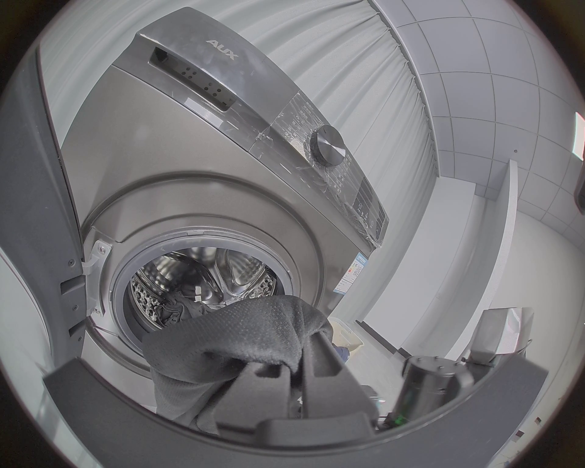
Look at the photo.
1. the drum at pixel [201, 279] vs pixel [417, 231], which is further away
Pixel [417, 231]
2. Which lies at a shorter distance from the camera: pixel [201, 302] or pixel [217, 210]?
Pixel [217, 210]
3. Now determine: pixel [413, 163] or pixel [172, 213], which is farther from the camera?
Pixel [413, 163]
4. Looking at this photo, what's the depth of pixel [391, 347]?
Approx. 1689 mm
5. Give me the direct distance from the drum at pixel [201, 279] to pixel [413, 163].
Approx. 2138 mm
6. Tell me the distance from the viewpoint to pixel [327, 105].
Approx. 724 mm
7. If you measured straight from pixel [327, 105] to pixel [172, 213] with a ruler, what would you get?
Approx. 958 mm
